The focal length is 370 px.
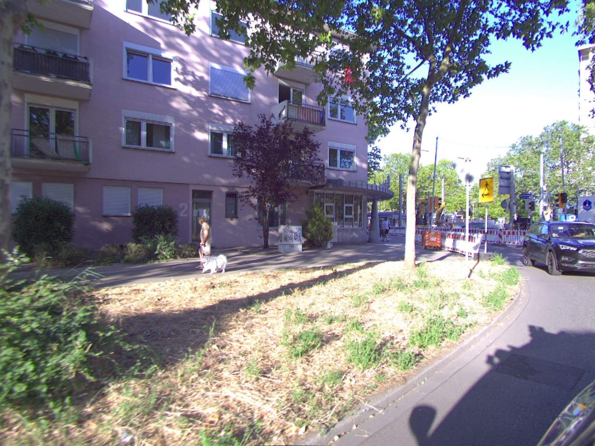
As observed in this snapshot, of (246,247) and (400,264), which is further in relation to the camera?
(246,247)

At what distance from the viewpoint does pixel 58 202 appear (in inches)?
548

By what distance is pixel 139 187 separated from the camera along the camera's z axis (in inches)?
616

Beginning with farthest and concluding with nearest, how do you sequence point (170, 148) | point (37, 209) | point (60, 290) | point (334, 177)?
point (334, 177) > point (170, 148) > point (37, 209) > point (60, 290)

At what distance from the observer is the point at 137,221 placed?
14.0 meters

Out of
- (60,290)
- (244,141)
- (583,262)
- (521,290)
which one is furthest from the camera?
(244,141)

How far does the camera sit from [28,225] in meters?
11.3

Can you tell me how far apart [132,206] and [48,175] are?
314 cm

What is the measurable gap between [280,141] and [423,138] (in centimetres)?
662

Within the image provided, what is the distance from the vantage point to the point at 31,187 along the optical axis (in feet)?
44.2

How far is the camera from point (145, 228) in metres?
13.9

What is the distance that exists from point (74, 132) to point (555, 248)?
17.5m

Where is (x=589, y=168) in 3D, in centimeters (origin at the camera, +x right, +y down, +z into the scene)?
(4539, -816, 5889)

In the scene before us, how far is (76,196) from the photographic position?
1427cm

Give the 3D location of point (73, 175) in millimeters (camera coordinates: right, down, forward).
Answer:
(-8785, -1775, 14187)

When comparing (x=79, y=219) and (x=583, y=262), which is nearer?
(x=583, y=262)

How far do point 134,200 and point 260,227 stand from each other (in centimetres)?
613

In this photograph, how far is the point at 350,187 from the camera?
20.3 metres

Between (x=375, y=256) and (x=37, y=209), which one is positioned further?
(x=375, y=256)

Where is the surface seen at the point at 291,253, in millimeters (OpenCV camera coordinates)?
(-260, 1174, 14819)

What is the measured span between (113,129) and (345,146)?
40.7ft

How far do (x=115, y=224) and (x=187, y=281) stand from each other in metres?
8.55

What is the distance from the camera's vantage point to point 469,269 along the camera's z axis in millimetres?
10286
